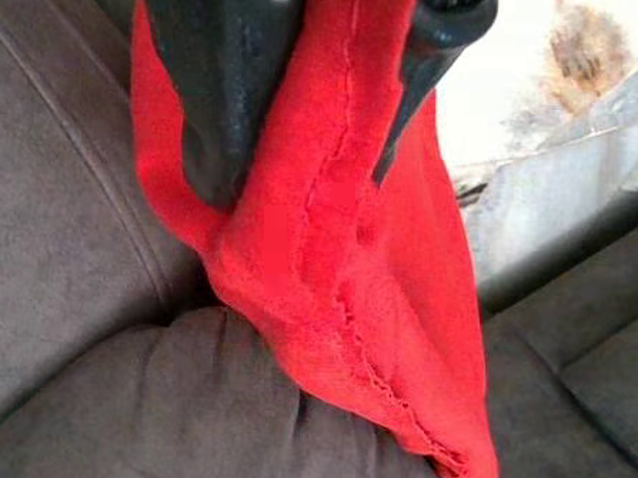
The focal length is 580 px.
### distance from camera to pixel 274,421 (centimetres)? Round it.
22 cm

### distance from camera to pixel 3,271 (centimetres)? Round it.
23 cm

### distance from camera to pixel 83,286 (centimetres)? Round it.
25 cm

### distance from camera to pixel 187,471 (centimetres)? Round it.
22 cm

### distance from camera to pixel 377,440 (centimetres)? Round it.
22 cm

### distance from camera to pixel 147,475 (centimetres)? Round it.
22 cm

